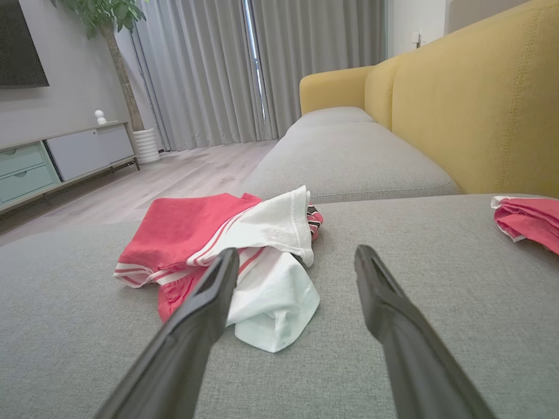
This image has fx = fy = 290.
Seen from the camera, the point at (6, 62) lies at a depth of 2.14m.
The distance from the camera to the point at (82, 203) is 2.20m.
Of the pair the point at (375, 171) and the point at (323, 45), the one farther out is the point at (323, 45).
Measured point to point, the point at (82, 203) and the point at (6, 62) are 1.14m apart.
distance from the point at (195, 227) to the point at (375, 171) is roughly 0.50m
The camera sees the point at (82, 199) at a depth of 2.30m.
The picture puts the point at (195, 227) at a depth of 0.33m.
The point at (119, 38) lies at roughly 3.49m from the camera.
